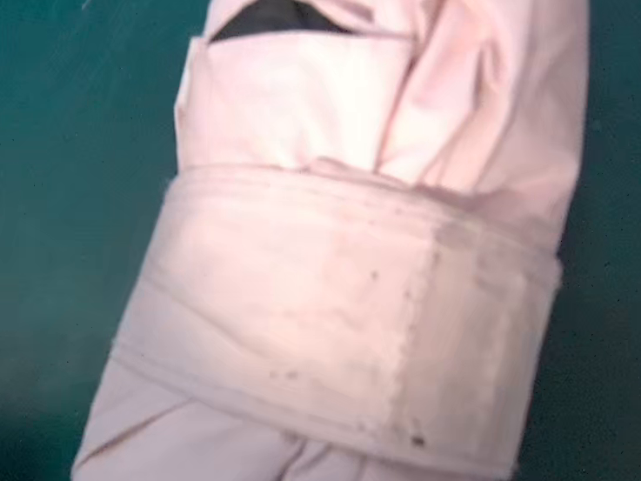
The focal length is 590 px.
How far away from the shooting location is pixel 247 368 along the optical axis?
75mm

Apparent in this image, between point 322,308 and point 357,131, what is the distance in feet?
0.071

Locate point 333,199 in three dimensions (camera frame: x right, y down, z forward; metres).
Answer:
(0.001, -0.005, 0.076)

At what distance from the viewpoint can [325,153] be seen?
7.8cm

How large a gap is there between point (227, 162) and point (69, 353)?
0.269 feet

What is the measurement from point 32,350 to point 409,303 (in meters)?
0.109

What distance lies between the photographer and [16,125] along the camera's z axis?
15.9 centimetres

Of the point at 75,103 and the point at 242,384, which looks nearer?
the point at 242,384

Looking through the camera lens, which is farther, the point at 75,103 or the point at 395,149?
the point at 75,103

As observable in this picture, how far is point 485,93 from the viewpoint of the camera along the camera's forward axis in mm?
78

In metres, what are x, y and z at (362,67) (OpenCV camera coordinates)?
(0.005, -0.020, 0.079)

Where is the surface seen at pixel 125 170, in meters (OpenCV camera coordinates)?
(-0.049, -0.016, 0.144)

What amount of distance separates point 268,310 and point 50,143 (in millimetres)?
106

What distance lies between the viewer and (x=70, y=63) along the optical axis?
0.157m

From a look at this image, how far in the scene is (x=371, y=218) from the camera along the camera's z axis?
75 millimetres

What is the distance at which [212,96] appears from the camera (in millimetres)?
86

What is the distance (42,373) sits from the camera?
0.139 m

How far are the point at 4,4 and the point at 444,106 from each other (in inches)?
5.93

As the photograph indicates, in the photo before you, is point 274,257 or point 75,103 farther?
point 75,103

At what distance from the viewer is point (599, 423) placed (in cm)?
10.1

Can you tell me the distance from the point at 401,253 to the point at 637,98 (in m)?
0.064
